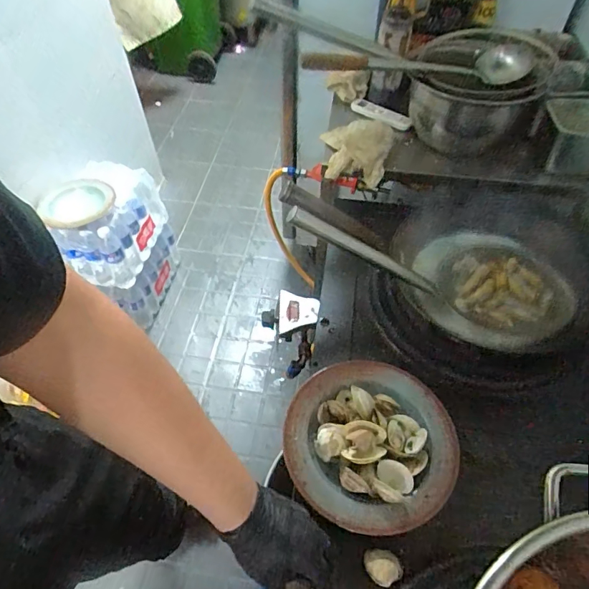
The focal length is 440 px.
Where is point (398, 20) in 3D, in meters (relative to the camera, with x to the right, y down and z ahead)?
(0.200, -0.530, 0.852)

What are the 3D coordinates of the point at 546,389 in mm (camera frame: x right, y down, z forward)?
(346, 130, 605)

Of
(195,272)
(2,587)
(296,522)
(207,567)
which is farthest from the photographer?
(195,272)

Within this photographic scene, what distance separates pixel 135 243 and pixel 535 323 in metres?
1.118

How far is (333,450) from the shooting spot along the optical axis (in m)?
0.552

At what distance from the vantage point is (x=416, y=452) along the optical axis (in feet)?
1.827

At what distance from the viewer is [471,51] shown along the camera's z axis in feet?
2.985

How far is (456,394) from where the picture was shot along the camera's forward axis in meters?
0.644

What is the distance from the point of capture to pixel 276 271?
1642 millimetres

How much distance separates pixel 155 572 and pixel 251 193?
4.695ft

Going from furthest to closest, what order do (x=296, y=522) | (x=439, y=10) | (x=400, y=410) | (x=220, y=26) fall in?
1. (x=220, y=26)
2. (x=439, y=10)
3. (x=400, y=410)
4. (x=296, y=522)

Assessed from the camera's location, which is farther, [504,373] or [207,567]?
[207,567]

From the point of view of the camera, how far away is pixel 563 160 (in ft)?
2.717

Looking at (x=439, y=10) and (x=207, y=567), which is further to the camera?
(x=207, y=567)

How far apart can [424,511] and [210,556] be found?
824 mm

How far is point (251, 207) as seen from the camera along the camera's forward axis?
1873 millimetres

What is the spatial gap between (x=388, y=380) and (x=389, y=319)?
4.94 inches

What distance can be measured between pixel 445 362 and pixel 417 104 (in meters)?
0.527

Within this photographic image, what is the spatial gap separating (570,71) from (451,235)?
517 mm

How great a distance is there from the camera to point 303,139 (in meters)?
1.246

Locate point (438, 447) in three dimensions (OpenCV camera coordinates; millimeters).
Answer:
(182, 193, 555)

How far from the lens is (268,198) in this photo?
1.329m

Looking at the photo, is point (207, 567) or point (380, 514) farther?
point (207, 567)
